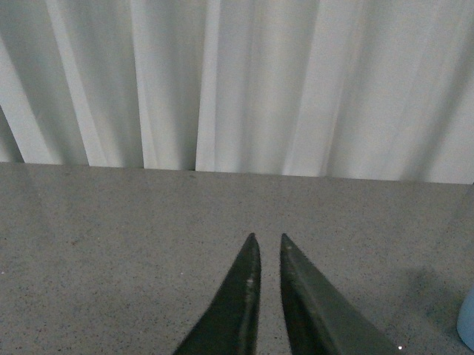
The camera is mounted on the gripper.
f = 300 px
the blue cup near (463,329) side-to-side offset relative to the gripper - 26.5 cm right
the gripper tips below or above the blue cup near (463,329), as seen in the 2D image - above
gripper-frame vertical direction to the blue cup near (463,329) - down
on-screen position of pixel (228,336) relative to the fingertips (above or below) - below
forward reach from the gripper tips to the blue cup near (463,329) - 14.0 cm
